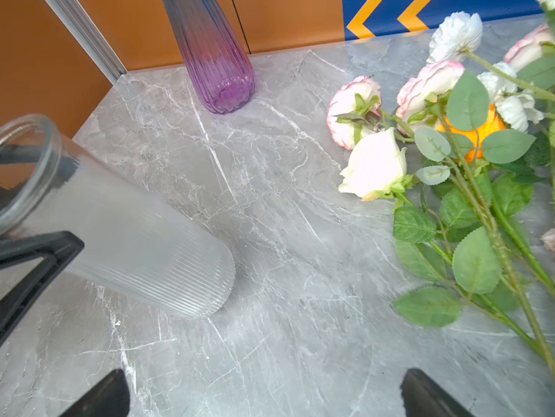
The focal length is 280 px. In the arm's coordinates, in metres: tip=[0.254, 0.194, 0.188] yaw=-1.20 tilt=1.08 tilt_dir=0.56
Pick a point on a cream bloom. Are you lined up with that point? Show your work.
Cream bloom: pixel (374, 171)
Where the gripper would land if it went straight down: (331, 402)
Gap right in the image ≈ 0.075 m
Gap up in the image ≈ 0.188 m
Image right, in the arm's axes = (cos(yaw), sin(yaw)) = (cos(-1.20), sin(-1.20)) = (0.362, -0.932)
Image up, in the arm's axes = (-sin(yaw), cos(yaw)) = (0.932, 0.362)
Move = gap right × image right + gap up × image up = 0.075 × (0.362, -0.932) + 0.188 × (0.932, 0.362) = (0.202, -0.002) m
Target = tip + move = (0.254, 0.194) + (0.202, -0.002) = (0.456, 0.192) m
Length of the move = √(0.202² + (-0.002)²) = 0.202 m
Lined up (within 0.02 m)? 0.202 ≥ 0.02, so no
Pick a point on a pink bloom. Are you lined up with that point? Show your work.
Pink bloom: pixel (363, 85)
Where the gripper would land if it went straight down: (331, 402)
Gap right in the image ≈ 0.085 m
Gap up in the image ≈ 0.288 m
Image right, in the arm's axes = (cos(yaw), sin(yaw)) = (cos(-1.20), sin(-1.20)) = (0.362, -0.932)
Image up, in the arm's axes = (-sin(yaw), cos(yaw)) = (0.932, 0.362)
Move = gap right × image right + gap up × image up = 0.085 × (0.362, -0.932) + 0.288 × (0.932, 0.362) = (0.299, 0.025) m
Target = tip + move = (0.254, 0.194) + (0.299, 0.025) = (0.553, 0.219) m
Length of the move = √(0.299² + 0.025²) = 0.300 m
Lined up (within 0.02 m)? 0.300 ≥ 0.02, so no
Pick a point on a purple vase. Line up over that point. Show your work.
Purple vase: pixel (220, 70)
Where the gripper would land if it went straight down: (331, 402)
Gap right in the image ≈ -0.104 m
Gap up in the image ≈ 0.419 m
Image right, in the arm's axes = (cos(yaw), sin(yaw)) = (cos(-1.20), sin(-1.20)) = (0.362, -0.932)
Image up, in the arm's axes = (-sin(yaw), cos(yaw)) = (0.932, 0.362)
Move = gap right × image right + gap up × image up = -0.104 × (0.362, -0.932) + 0.419 × (0.932, 0.362) = (0.353, 0.249) m
Target = tip + move = (0.254, 0.194) + (0.353, 0.249) = (0.607, 0.443) m
Length of the move = √(0.353² + 0.249²) = 0.432 m
Lined up already (within 0.02 m)? 0.432 ≥ 0.02, so no
